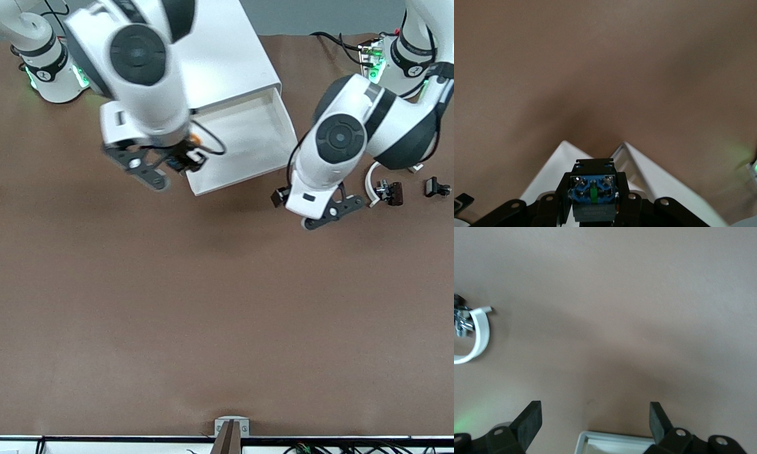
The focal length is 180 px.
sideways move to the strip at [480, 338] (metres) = left: 0.228
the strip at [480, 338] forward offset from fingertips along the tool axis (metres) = 0.182
